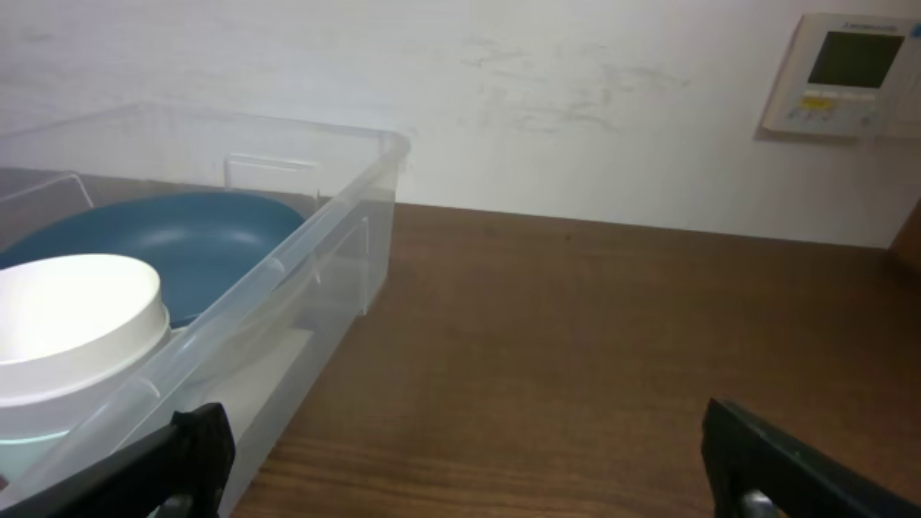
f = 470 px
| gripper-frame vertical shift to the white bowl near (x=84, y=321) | Down: 2.4 cm |
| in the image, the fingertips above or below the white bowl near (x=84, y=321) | Below |
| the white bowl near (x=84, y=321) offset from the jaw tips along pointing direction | 7.7 cm |
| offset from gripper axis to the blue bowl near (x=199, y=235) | Left: 23.5 cm and down: 8.5 cm |
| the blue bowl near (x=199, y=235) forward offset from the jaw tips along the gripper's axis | 31.7 cm |
